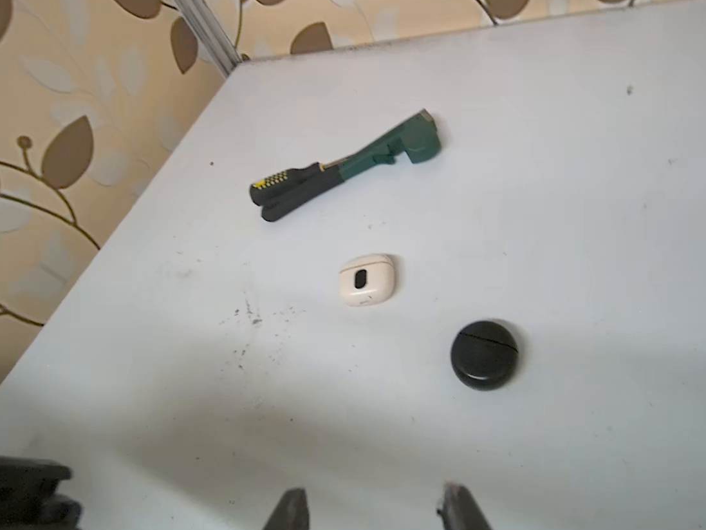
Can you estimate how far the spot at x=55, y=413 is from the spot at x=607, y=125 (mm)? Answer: 640 millimeters
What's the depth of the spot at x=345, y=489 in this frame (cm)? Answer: 32.1 centimeters
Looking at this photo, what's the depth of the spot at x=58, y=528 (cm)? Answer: 19.5 centimeters
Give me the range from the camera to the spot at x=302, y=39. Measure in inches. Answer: 29.5 inches
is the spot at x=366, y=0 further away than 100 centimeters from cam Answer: no
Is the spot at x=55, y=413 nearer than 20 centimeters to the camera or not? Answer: no
